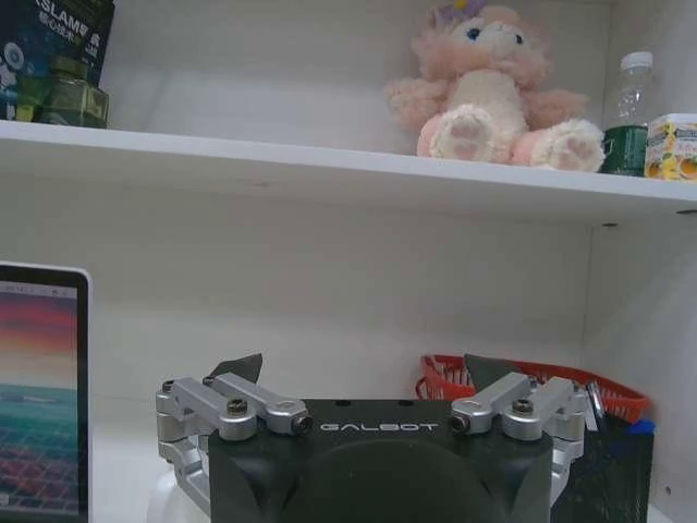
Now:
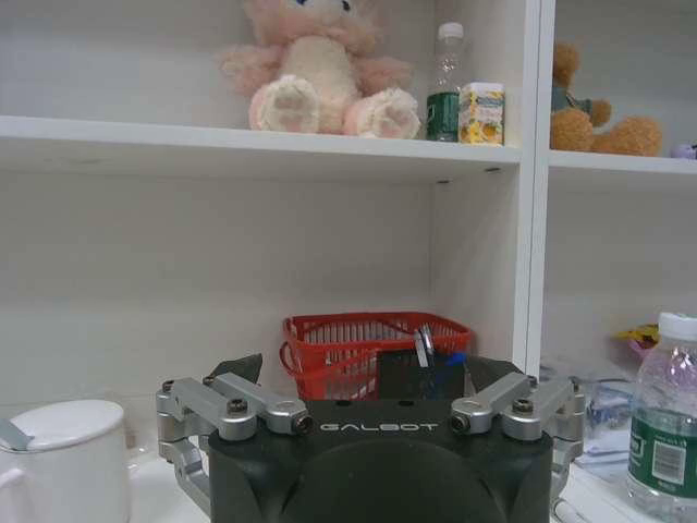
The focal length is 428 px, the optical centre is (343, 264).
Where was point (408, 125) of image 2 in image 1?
[592, 158]
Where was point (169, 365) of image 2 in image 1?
[301, 387]
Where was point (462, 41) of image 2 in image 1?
[650, 72]
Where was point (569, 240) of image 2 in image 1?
out of view
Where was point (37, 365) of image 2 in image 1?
[187, 369]
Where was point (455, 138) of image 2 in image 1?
[641, 175]
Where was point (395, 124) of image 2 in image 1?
[576, 157]
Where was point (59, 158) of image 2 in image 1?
[238, 179]
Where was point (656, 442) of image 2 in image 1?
out of view
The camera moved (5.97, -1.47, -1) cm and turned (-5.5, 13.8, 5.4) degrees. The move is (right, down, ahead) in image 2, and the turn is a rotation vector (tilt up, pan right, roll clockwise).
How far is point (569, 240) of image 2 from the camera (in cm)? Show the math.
Same point in image 1: out of view, so can't triangulate
Depth by eye ≈ 78.6 cm
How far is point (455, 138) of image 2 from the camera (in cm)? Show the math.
Same point in image 1: (641, 175)
Lens distortion: small
Corrected for the turn = (641, 175) rotated by (5.5, -13.8, -5.4) degrees = (503, 124)
Parallax in x = 503 - 455 = 48 px
Pixels from centre = 503 - 343 = 160 px
Depth = (focal length * move right - pixels from centre * move ahead) / parallax = (428 * 5.97 - 160 * (-1)) / 48 = (2555.16 - (-160)) / 48 = 2715.16 / 48 = 56.6 cm
